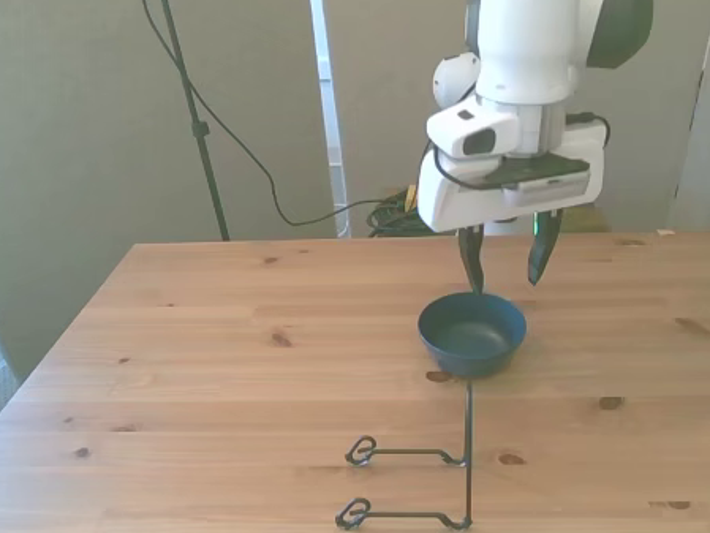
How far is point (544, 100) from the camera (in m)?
0.548
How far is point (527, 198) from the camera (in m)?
0.629
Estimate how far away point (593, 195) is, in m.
0.657
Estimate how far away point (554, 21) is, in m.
0.513
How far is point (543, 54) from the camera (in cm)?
52.6
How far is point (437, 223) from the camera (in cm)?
60.6
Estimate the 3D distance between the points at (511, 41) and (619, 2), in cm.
13.3
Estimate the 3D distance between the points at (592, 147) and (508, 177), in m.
0.093
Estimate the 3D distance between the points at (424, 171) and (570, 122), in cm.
15.5
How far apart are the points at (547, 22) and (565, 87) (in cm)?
6.7
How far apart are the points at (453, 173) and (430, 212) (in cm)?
4.4
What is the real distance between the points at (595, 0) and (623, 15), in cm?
2.9
